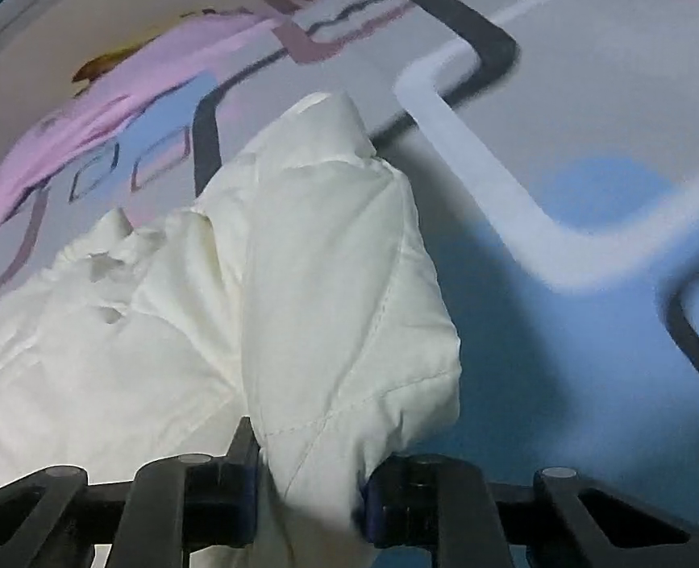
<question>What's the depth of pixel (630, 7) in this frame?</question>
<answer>34.8 centimeters.</answer>
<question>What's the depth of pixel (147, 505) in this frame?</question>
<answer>7.9 centimeters.</answer>
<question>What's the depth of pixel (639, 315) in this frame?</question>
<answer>21.6 centimeters.</answer>
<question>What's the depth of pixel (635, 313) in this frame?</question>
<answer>21.8 centimeters.</answer>
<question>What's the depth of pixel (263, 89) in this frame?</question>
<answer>50.4 centimeters.</answer>
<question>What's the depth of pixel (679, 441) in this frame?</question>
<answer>17.9 centimeters.</answer>
